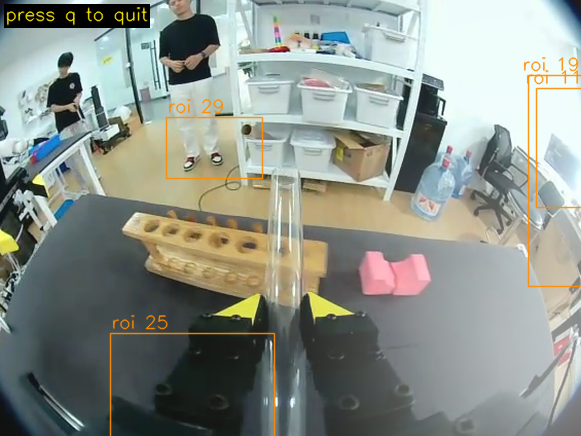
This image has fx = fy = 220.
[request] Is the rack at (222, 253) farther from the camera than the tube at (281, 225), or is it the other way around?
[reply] the rack
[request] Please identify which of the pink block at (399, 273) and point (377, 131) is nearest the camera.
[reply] the pink block at (399, 273)
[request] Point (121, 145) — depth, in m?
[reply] 2.53 metres
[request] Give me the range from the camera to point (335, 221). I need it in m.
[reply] 1.44 metres
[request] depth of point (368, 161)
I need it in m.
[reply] 1.39 metres
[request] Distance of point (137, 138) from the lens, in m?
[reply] 2.65 metres
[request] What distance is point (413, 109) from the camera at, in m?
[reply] 1.08 metres
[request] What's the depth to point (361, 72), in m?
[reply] 1.35 metres
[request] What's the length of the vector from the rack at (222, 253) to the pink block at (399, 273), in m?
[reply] 0.22 metres
